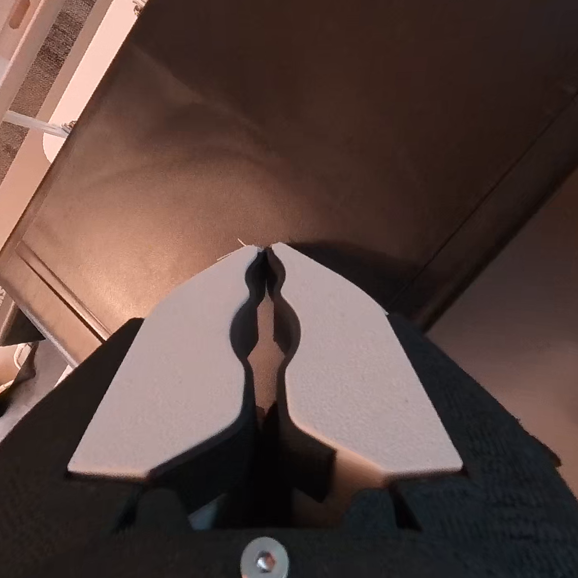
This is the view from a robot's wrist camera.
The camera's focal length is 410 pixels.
What's the camera's distance to the surface at x=231, y=219? A rough figure will do.
about 0.15 meters
If you stretched a string from the surface at x=55, y=52 straight to the surface at x=343, y=54, how long would it be? A rough figure will do.
about 1.52 meters
The surface at x=97, y=404 and the surface at x=398, y=355: distance? A rough figure will do.
about 0.06 meters
Tell me how far into the scene the surface at x=97, y=404 sits, measured from the camera. A rough figure will do.
about 0.07 meters
Which one is less deep in the scene, the surface at x=55, y=52 or the surface at x=343, y=54?
the surface at x=343, y=54
depth check: the surface at x=121, y=371 vs the surface at x=444, y=14, which is farther
the surface at x=444, y=14
Checking: how far is the surface at x=398, y=355 from my camera right now? A rough figure will do.
about 0.09 meters
